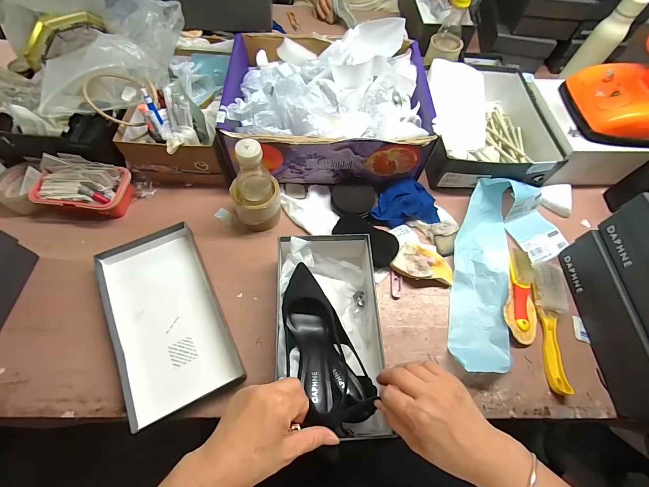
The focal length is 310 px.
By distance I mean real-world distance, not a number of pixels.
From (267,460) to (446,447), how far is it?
0.16m

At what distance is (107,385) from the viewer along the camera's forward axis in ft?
1.57

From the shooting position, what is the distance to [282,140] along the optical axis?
1.792 feet

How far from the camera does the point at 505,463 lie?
0.907ft

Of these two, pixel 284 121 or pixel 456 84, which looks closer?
pixel 284 121

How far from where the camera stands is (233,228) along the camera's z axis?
621mm

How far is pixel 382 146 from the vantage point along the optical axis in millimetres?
565

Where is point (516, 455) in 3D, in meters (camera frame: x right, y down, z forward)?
(0.178, 0.197, 0.285)

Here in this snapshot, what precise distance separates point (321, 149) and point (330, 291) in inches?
10.28

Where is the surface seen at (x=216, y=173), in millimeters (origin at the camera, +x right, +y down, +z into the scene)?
(-224, -144, 637)

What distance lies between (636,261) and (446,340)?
1.007 ft

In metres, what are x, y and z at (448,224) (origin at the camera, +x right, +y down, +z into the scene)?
(0.250, -0.038, 0.623)

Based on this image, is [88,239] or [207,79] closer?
[88,239]

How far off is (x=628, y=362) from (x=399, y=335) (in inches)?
13.52

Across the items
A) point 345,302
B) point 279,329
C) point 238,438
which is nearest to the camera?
point 238,438

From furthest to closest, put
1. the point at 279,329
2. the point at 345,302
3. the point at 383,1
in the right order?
the point at 383,1 > the point at 345,302 > the point at 279,329

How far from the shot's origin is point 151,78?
613mm

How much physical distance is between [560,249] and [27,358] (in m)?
0.97

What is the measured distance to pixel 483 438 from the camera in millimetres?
289

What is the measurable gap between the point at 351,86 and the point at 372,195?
21.6cm

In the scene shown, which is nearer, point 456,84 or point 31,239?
point 31,239

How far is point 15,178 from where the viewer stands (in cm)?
62.2

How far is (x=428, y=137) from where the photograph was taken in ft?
1.84
